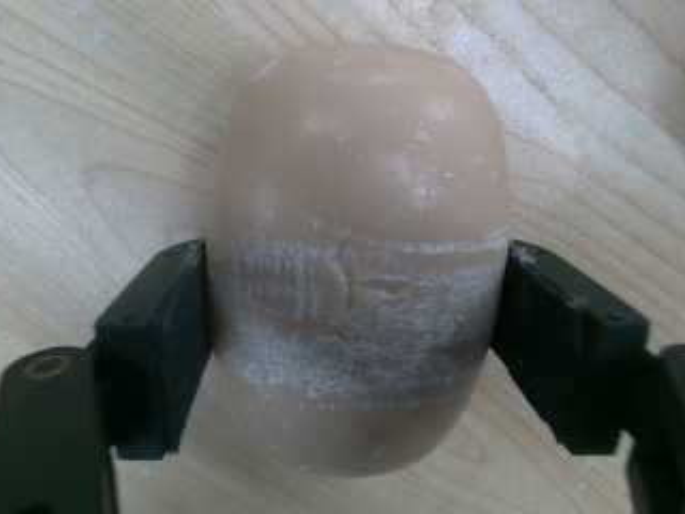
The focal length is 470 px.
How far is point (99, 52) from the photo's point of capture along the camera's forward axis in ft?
0.292

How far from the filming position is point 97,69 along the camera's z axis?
0.091 meters

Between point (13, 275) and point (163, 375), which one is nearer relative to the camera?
point (163, 375)

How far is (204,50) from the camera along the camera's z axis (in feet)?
0.294

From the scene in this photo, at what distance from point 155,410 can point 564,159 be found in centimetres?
9.4

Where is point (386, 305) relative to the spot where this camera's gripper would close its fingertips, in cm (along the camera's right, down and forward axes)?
(0.2, 0.1, -3.9)

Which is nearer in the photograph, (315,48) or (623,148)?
(315,48)

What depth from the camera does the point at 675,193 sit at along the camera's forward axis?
0.107 m

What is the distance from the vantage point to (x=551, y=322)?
7.6 cm

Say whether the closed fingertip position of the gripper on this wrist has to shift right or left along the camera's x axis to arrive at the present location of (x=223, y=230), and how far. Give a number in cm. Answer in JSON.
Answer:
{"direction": "left", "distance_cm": 2.4}

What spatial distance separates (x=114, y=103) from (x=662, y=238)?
0.125 metres

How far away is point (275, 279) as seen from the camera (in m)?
0.073

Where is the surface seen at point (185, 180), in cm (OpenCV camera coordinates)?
(-3.4, -1.6, 9.9)

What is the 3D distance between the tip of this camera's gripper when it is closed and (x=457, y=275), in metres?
0.041

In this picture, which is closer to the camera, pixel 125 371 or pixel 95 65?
pixel 125 371

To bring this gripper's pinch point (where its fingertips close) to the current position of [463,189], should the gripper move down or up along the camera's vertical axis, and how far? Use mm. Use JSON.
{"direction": "up", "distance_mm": 17}

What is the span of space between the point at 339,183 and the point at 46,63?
69 mm

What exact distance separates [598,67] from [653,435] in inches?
2.81

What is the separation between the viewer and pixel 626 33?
9.5cm

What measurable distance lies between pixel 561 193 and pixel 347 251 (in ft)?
0.200

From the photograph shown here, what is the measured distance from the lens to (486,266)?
0.078 meters

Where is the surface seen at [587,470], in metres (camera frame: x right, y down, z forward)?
(0.069, 0.060, 0.134)

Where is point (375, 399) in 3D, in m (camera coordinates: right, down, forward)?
(0.005, 0.024, 0.078)

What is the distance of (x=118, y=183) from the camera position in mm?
99

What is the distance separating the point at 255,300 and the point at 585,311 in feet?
0.164
